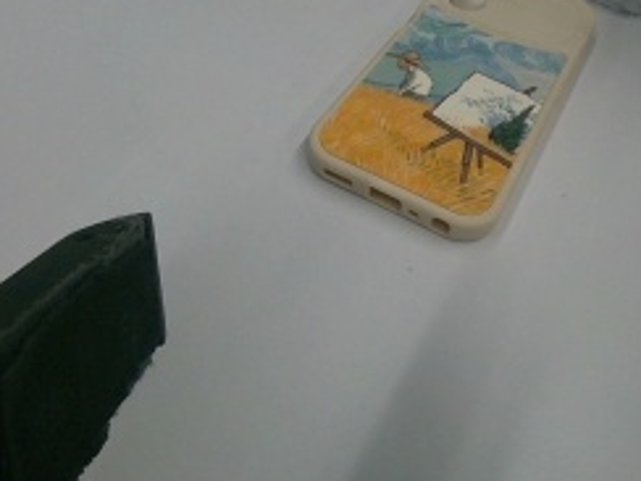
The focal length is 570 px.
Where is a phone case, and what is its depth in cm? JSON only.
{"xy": [426, 137], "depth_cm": 22.8}
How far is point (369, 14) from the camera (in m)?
0.294
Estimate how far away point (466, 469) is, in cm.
16.7
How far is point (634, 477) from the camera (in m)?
0.170
